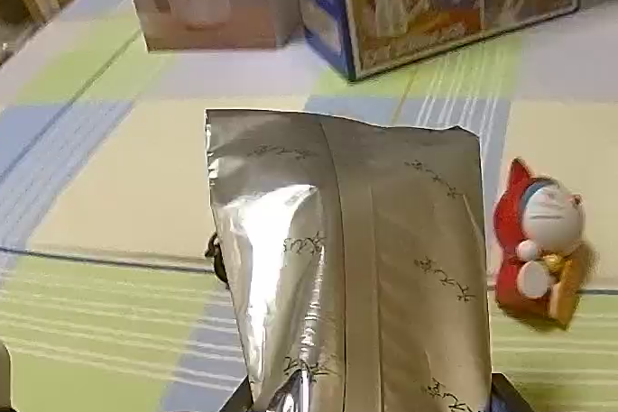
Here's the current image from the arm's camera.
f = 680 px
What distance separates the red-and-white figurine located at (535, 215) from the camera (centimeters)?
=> 31.1cm or so.
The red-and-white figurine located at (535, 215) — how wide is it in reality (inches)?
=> About 1.6in.
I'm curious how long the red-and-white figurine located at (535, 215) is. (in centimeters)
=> I make the red-and-white figurine located at (535, 215) about 6.7cm.
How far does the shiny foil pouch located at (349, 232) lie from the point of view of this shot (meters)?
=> Approximately 0.136m.
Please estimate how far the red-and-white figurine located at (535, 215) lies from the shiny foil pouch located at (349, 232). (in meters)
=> They're about 0.192m apart.
